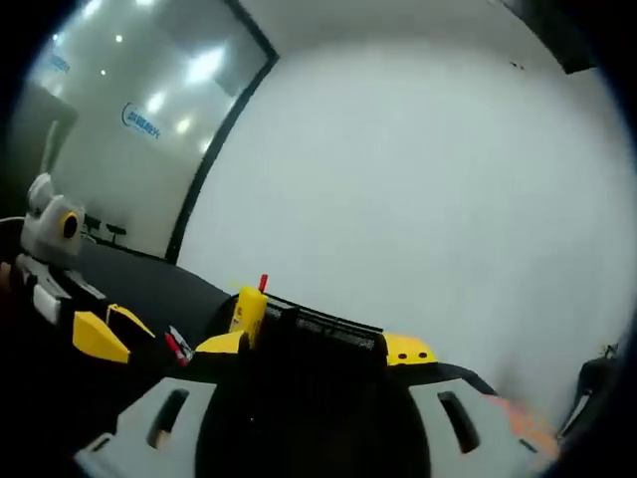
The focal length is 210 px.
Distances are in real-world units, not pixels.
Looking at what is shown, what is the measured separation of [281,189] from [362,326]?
0.57m

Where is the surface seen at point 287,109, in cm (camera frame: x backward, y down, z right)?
(-86.2, -61.4, -14.0)

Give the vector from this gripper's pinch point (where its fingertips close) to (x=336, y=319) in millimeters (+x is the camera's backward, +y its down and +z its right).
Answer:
(-186, 72, 20)

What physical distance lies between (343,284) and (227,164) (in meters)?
0.76

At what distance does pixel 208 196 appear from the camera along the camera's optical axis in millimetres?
877

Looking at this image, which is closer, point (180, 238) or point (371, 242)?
point (371, 242)

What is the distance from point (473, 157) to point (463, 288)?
42.0 centimetres

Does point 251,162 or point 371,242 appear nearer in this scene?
point 371,242

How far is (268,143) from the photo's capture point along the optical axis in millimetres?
830

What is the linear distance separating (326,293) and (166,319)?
0.42m

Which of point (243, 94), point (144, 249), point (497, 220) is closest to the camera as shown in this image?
point (497, 220)

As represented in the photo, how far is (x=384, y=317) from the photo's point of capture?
1.679 ft

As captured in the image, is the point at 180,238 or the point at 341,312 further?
the point at 180,238

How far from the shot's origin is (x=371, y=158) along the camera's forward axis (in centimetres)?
64.4

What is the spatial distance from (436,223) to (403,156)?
245 millimetres

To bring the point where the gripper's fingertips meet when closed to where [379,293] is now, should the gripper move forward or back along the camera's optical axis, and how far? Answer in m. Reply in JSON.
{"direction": "forward", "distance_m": 0.406}

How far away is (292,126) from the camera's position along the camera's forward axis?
0.81 metres

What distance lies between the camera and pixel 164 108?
2.055 ft

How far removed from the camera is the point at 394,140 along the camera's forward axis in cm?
63.1

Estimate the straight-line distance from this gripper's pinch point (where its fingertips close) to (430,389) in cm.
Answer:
8.3

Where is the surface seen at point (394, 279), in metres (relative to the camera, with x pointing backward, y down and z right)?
(-0.529, 0.110, 0.208)

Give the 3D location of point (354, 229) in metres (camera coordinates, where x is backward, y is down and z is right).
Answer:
(-0.604, -0.025, 0.110)

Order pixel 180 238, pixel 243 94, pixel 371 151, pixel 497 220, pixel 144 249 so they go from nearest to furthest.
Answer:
pixel 497 220
pixel 371 151
pixel 144 249
pixel 180 238
pixel 243 94

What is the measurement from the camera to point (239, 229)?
0.76m

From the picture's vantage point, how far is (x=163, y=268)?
2.119ft

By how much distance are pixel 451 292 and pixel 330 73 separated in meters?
1.11

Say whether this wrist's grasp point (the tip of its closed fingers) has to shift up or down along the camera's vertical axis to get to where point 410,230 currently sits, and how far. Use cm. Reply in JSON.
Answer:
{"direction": "up", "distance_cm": 7.7}
